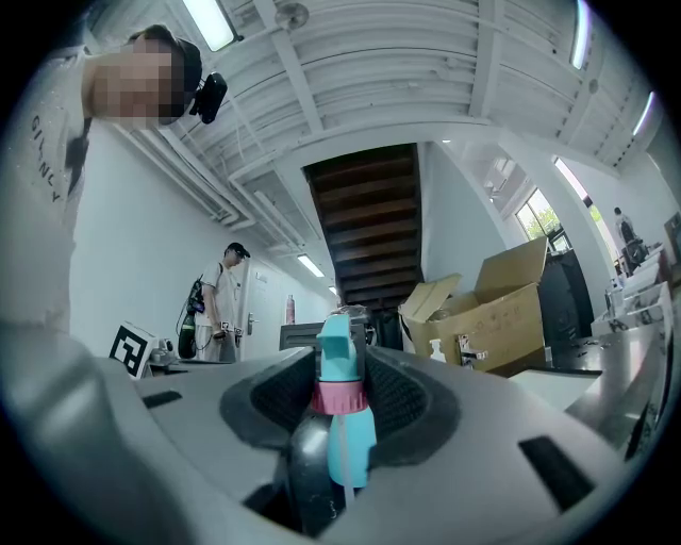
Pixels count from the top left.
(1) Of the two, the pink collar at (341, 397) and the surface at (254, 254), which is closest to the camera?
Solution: the pink collar at (341, 397)
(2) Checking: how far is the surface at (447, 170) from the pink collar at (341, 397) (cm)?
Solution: 173.4 centimetres
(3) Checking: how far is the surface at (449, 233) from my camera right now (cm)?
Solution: 140.0 centimetres
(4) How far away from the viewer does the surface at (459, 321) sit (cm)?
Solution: 48.8 centimetres
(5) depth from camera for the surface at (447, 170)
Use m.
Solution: 1.146 metres
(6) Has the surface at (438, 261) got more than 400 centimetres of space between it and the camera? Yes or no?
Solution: no
